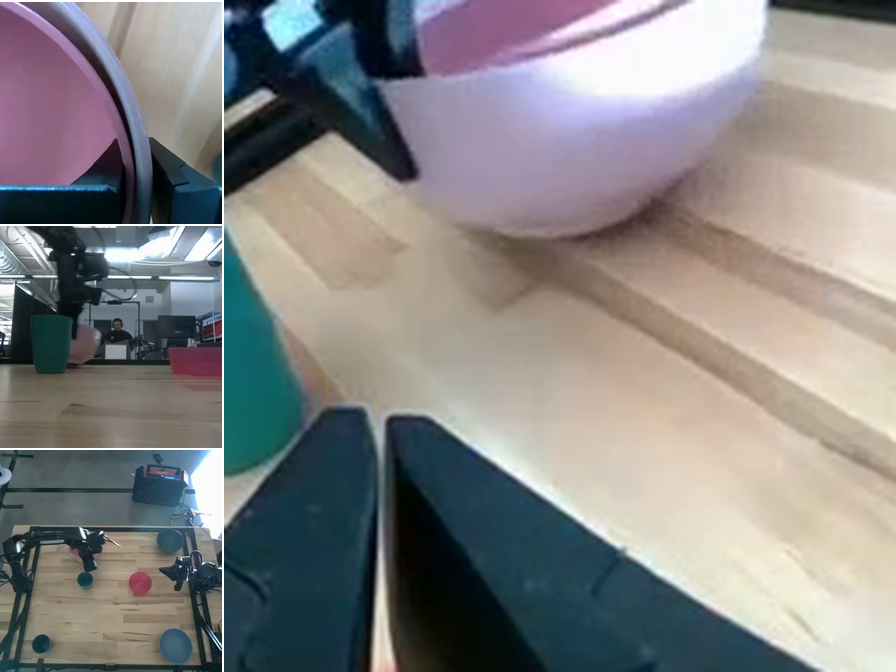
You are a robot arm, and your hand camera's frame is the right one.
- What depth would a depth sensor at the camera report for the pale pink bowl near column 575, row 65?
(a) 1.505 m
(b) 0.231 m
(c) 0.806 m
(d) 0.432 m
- d
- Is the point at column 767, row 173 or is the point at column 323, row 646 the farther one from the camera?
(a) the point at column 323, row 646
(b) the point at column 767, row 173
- b
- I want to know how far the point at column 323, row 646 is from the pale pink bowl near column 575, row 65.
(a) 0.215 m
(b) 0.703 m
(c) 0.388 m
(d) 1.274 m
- c
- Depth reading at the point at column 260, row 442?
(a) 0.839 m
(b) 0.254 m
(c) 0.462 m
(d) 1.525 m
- c
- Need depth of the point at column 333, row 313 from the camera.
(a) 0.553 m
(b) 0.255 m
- a
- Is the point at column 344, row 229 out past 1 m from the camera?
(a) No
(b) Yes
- a
